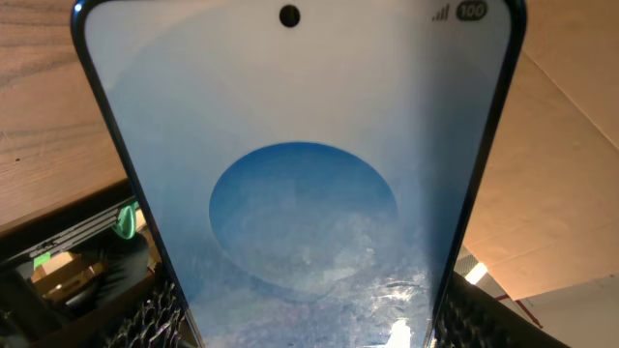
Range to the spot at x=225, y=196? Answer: 67 millimeters
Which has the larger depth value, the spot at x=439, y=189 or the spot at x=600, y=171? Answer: the spot at x=600, y=171
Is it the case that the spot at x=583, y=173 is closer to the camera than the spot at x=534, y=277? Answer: yes
